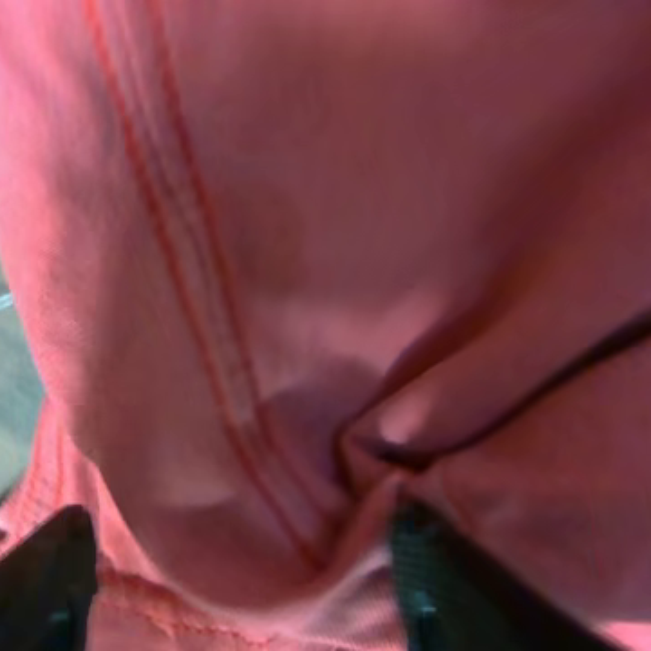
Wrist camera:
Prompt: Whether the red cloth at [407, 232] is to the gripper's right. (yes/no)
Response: yes

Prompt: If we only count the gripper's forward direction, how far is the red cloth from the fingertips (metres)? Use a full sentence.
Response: Counting only the direction the gripper points, the red cloth is ahead of the jaw tips by 0.017 m.

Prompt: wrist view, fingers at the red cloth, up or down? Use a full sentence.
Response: For the jaws to point directly at the red cloth, the camera frame direction is up.

